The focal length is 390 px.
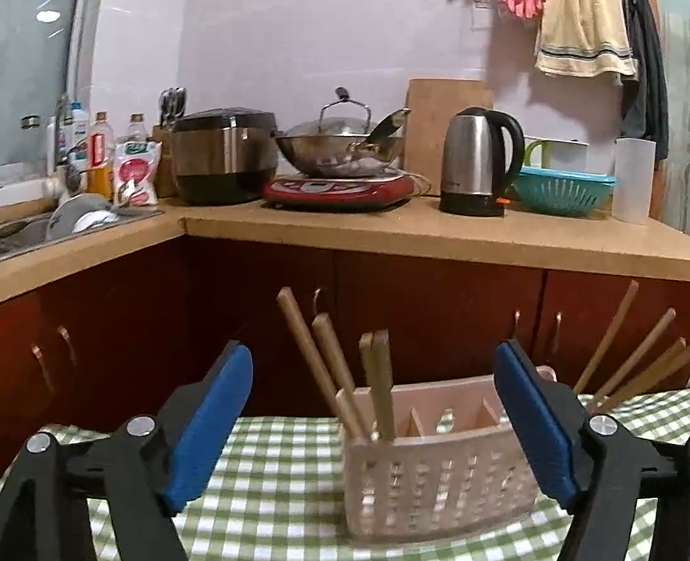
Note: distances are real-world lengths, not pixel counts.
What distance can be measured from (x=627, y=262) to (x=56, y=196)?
1.353m

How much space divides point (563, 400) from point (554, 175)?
33.15 inches

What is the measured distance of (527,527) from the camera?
29.3 cm

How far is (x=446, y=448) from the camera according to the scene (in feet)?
0.807

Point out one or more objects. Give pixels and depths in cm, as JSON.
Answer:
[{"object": "pale perforated plastic utensil basket", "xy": [437, 478], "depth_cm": 26.0}, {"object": "green checked tablecloth", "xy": [273, 554], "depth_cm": 28.6}, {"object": "hob", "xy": [342, 194], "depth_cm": 78.8}, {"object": "kitchen counter", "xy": [437, 238], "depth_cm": 62.2}]

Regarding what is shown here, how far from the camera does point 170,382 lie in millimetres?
804

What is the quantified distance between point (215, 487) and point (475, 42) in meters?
1.247

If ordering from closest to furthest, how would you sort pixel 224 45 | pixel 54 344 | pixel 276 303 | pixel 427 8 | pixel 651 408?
1. pixel 651 408
2. pixel 54 344
3. pixel 276 303
4. pixel 427 8
5. pixel 224 45

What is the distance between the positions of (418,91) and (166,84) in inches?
39.96

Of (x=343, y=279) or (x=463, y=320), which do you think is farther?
(x=343, y=279)

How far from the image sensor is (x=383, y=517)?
0.909 ft

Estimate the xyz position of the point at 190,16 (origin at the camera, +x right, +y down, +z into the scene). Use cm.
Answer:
(-67.9, -108.2, 127.0)

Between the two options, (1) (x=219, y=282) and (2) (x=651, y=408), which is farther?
(1) (x=219, y=282)

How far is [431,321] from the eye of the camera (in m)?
0.682

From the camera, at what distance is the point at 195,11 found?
1.255m

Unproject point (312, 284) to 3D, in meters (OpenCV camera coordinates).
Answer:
(-0.062, 0.009, 0.744)

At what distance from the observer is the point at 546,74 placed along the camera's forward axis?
890 millimetres

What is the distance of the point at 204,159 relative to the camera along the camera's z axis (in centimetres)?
87.8
